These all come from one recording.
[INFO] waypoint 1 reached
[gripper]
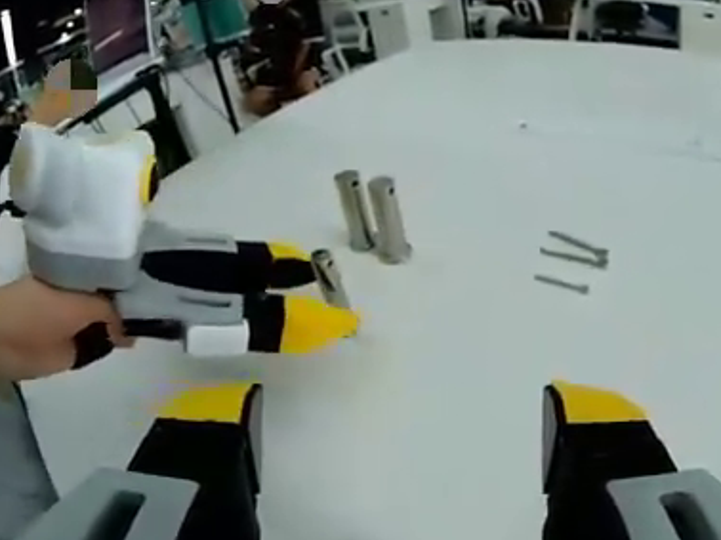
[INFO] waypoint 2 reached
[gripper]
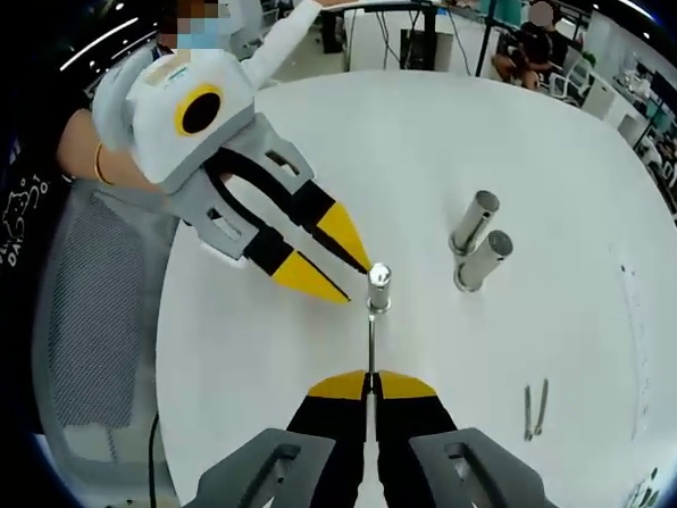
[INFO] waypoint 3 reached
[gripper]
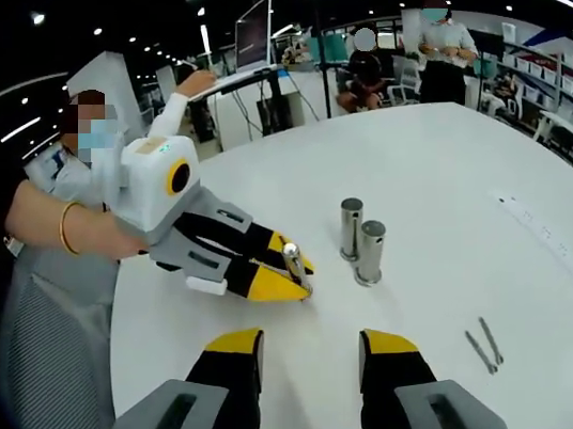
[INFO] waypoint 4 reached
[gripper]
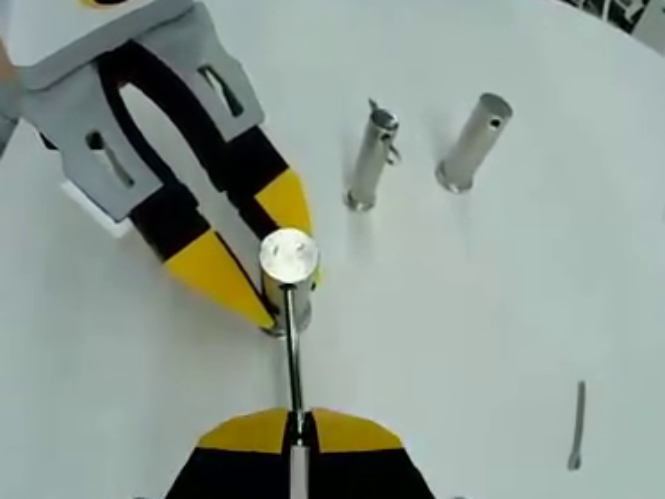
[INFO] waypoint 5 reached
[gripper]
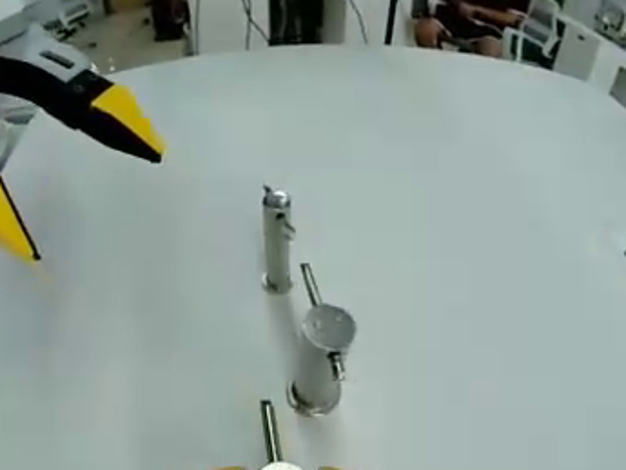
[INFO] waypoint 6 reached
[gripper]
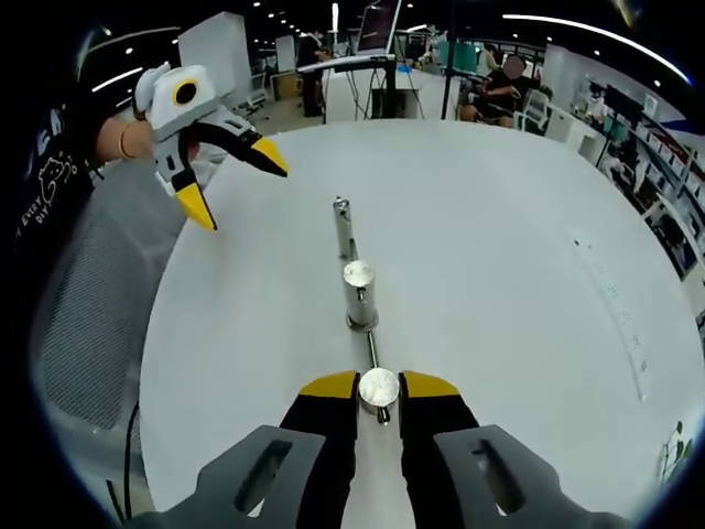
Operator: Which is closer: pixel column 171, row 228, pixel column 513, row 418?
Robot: Pixel column 513, row 418, I think.
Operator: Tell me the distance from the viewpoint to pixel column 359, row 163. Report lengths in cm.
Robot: Estimated at 35.5 centimetres.
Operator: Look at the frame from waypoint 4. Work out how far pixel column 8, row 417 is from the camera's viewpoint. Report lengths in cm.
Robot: About 12.7 centimetres from the camera.
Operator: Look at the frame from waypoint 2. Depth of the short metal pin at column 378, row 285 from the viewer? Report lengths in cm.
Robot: About 13.1 centimetres from the camera.
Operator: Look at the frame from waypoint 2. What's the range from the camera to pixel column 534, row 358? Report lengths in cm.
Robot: Roughly 14.2 centimetres from the viewpoint.
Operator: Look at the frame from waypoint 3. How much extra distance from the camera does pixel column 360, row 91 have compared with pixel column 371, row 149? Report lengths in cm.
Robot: 147.4 centimetres farther.
